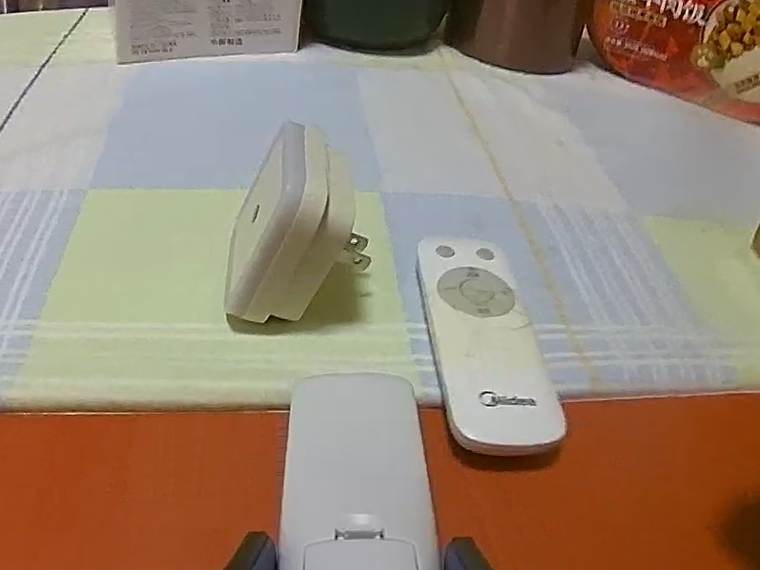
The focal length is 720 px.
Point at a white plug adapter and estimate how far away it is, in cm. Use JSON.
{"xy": [286, 231], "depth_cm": 24.0}
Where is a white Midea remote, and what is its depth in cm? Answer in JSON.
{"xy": [486, 335], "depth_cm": 26.6}
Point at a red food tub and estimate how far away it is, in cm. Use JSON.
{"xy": [715, 26], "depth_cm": 49.1}
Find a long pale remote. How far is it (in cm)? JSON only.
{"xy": [358, 536], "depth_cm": 14.4}
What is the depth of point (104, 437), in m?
0.229
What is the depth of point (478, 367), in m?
0.253
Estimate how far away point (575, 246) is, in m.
0.343
